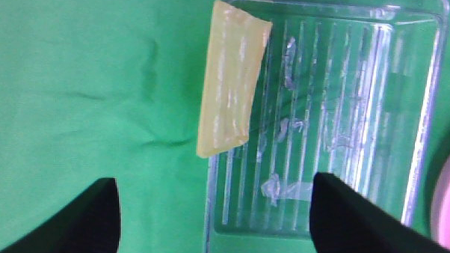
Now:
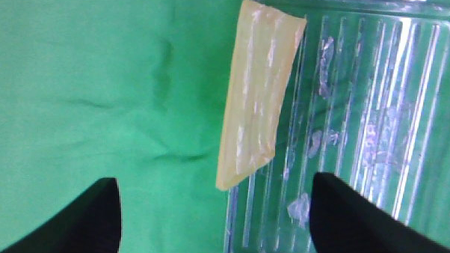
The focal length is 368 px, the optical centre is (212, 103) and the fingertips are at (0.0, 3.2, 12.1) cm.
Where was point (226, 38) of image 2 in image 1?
[205, 38]
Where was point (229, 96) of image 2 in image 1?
[206, 84]
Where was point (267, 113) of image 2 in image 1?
[240, 101]
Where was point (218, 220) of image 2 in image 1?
[200, 200]
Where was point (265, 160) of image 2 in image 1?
[240, 142]
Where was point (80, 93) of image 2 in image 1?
[76, 87]
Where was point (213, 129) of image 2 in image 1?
[195, 118]
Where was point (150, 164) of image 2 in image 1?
[139, 150]
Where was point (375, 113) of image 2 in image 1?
[333, 103]
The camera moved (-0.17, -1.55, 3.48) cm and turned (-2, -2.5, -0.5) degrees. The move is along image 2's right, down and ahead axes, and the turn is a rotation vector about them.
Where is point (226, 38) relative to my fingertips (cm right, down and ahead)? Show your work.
In image 1: (205, 38)
Lens distortion: small
With the camera's turn undone = (205, 38) rotated by (2, 2.5, 0.5) degrees = (222, 25)
Parallax in y = 25 - 38 = -13 px
Pixels from centre = 25 - 103 = -78 px
Depth = (focal length * move down - pixels from centre * move ahead) / parallax = (368 * (-1.55) - (-78) * 3.48) / (-13) = (-570.4 - (-271.44)) / (-13) = -298.96 / (-13) = 23.0 cm
Right of the camera = (x - centre x) * depth / focal length = (226 - 212) * 23.0 / 368 = 0.9 cm
Down from the camera = (y - centre y) * depth / focal length = (38 - 103) * 23.0 / 368 = -4.1 cm
From the fingertips = (right, down, depth) - fingertips = (0.9, -4.1, 23.0) - (0.0, 3.2, 12.1) = (0.9, -7.3, 10.9) cm
Between the fingers? no
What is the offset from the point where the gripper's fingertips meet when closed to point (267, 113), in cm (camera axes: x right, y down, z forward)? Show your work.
In image 1: (240, 101)
Lens distortion: small
With the camera's turn undone = (240, 101) rotated by (2, 2.5, 0.5) degrees = (256, 88)
Parallax in y = 88 - 113 = -25 px
Pixels from centre = 88 - 103 = -15 px
Depth = (focal length * move down - pixels from centre * move ahead) / parallax = (368 * (-1.55) - (-15) * 3.48) / (-25) = (-570.4 - (-52.2)) / (-25) = -518.2 / (-25) = 20.7 cm
Right of the camera = (x - centre x) * depth / focal length = (267 - 212) * 20.7 / 368 = 3.1 cm
Down from the camera = (y - centre y) * depth / focal length = (113 - 103) * 20.7 / 368 = 0.6 cm
From the fingertips = (right, down, depth) - fingertips = (3.1, 0.6, 20.7) - (0.0, 3.2, 12.1) = (3.1, -2.6, 8.6) cm
Between the fingers? no
